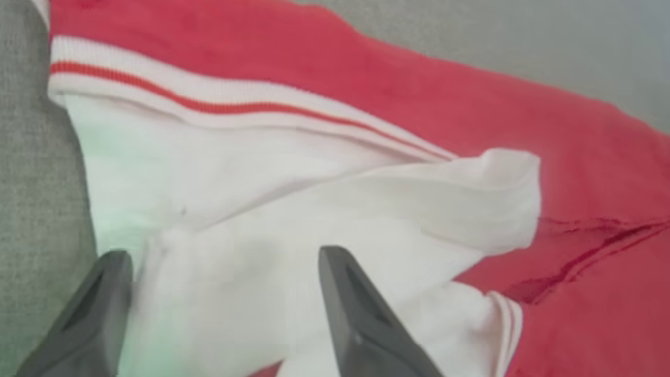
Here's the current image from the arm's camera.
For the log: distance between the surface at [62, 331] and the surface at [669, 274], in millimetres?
297 mm

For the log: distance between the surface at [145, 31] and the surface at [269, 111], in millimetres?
44 mm

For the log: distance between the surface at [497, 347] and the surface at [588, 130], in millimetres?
160 mm

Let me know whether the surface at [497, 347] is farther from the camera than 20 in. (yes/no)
no

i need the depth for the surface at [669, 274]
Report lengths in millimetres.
278 mm

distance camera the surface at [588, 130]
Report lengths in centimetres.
27.9 cm

